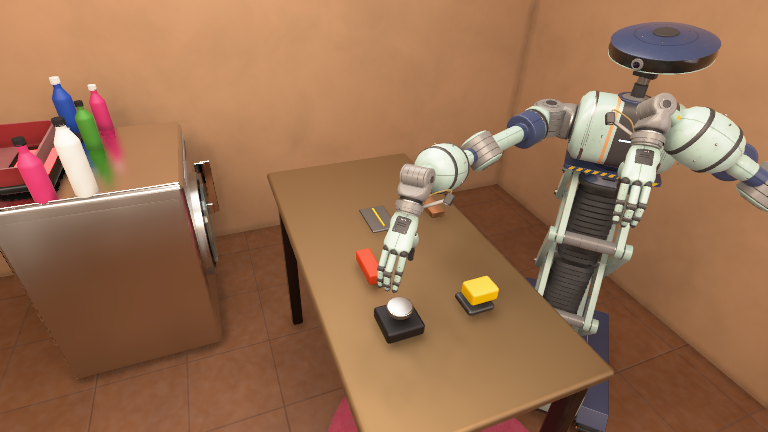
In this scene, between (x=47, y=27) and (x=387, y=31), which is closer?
(x=47, y=27)

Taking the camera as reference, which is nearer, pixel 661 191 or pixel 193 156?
pixel 661 191

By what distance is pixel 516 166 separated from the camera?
10.193 ft

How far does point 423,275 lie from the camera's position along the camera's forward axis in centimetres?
124.3

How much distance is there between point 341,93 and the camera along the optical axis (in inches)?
98.35

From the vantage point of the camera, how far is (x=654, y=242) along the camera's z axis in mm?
2191

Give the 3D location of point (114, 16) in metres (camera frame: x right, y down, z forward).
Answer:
(-1.190, -0.881, 1.914)

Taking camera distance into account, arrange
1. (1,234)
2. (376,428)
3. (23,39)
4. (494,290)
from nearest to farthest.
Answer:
(376,428) → (494,290) → (1,234) → (23,39)

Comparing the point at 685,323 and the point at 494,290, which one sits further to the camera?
the point at 685,323

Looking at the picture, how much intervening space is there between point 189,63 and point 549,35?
2.02 m

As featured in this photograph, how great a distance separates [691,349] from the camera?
2.09m

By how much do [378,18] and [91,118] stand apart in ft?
4.80

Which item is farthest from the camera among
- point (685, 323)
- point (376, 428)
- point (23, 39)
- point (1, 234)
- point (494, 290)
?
point (685, 323)

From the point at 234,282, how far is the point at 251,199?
1.781 ft

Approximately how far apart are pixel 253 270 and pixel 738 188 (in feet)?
7.08

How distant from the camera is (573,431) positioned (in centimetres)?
172.9

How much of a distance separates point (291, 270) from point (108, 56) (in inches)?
50.88

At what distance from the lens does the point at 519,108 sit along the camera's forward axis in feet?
9.72

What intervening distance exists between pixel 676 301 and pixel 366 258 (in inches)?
69.74

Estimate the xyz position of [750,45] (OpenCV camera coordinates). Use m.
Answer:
(1.400, -0.651, 1.656)

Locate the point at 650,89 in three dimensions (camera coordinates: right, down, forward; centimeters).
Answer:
(126.7, -60.2, 206.2)

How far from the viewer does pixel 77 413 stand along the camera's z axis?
1719 mm

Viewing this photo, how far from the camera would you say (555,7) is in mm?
2508
